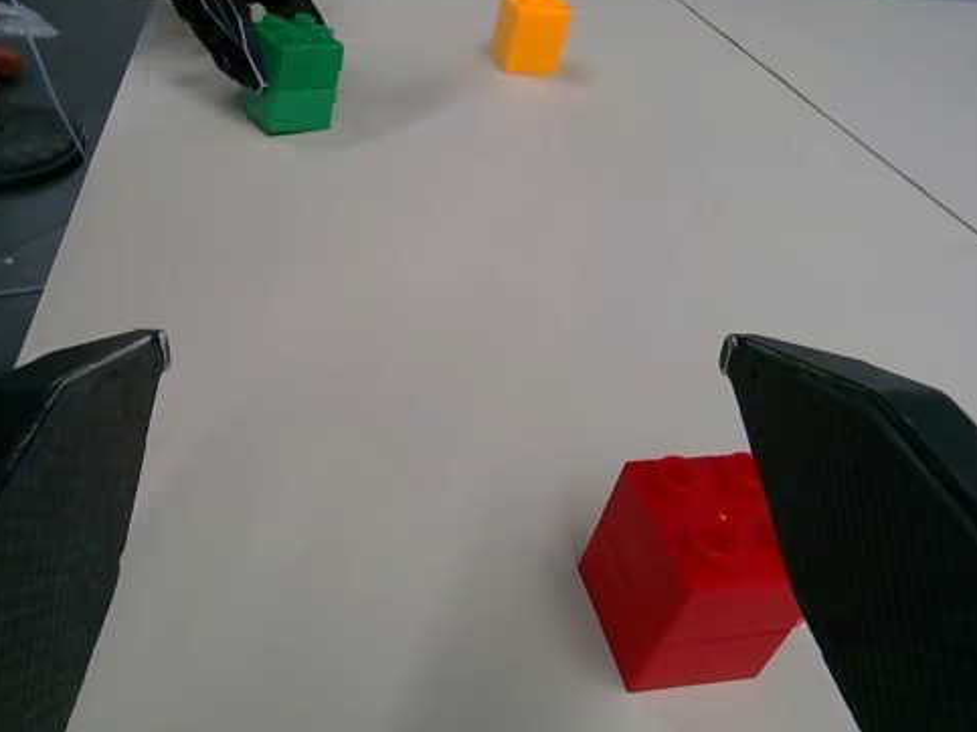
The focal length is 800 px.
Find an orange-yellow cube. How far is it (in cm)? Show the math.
Location: (533, 29)
Endpoints: (498, 25), (564, 37)
Size in the image = √((564 - 498)² + (37 - 25)²) = 67 px
True size ≈ 3.7 cm
Depth = focal length × true size / size in the image = 800 × 3.7 / 67 = 44.2 cm
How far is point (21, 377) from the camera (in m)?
0.07
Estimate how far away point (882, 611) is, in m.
0.07
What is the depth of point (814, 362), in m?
0.08
